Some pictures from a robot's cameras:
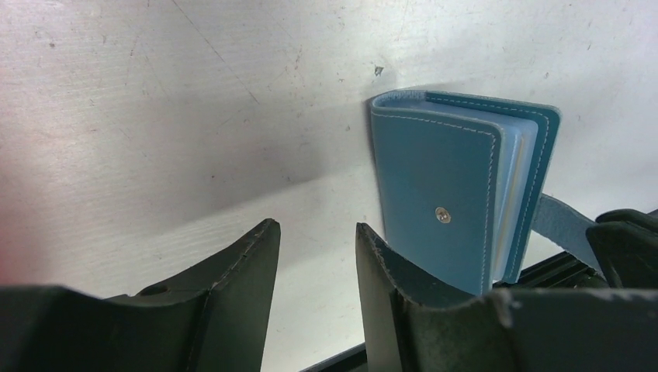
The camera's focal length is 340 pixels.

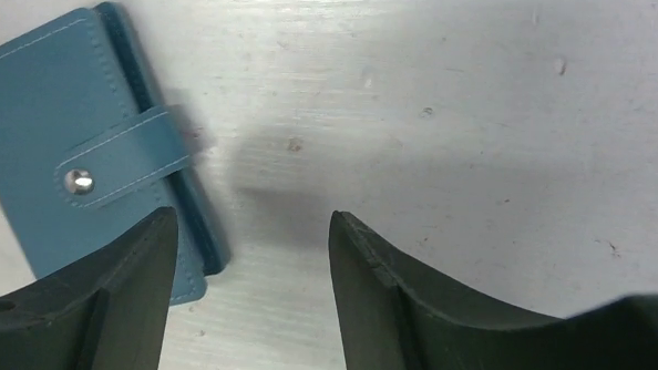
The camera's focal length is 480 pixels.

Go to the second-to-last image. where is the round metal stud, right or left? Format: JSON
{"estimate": "right"}
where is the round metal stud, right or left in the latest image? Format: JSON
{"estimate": "left"}
